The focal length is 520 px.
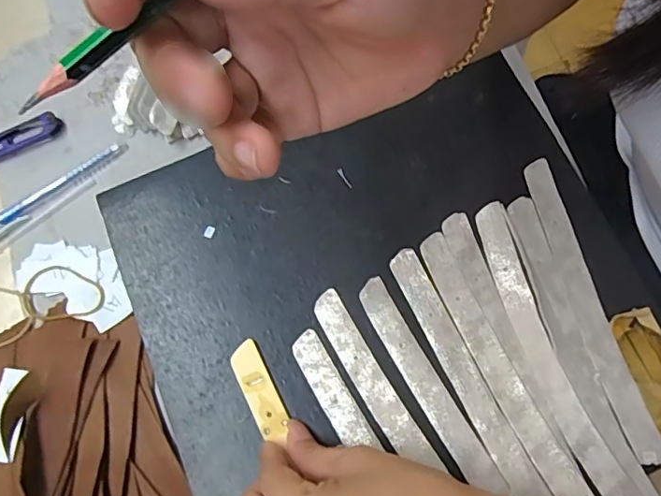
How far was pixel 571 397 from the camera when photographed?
292 millimetres

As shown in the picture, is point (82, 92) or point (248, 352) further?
point (82, 92)

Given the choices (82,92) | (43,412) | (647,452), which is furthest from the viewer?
(82,92)

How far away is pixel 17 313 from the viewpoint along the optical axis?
36.1 cm

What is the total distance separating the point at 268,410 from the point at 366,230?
0.129 metres

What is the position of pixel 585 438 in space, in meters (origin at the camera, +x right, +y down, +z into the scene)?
(0.146, 0.109, 0.288)

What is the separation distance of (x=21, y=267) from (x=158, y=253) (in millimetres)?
102

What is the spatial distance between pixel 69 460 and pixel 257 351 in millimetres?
122

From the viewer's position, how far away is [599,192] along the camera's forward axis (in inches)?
14.62

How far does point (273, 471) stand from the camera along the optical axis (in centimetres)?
26.0

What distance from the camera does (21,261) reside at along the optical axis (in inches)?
14.63

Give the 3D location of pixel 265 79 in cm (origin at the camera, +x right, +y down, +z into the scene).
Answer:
(-2.3, -6.1, 19.4)

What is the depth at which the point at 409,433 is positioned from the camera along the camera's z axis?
0.303 meters

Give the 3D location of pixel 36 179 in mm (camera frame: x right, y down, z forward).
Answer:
(-209, -48, 390)

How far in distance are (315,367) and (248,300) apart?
0.060 metres

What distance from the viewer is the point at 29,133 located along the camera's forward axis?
39.9 centimetres

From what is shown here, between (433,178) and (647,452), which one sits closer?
(647,452)

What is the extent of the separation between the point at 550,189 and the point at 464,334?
0.381 ft

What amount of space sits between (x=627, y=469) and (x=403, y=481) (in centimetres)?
14.2

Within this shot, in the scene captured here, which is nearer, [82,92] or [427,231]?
[427,231]

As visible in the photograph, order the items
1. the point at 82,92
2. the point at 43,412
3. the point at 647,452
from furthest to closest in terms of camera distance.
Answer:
the point at 82,92
the point at 43,412
the point at 647,452

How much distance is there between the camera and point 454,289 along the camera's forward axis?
0.328m

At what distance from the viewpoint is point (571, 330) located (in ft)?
1.035
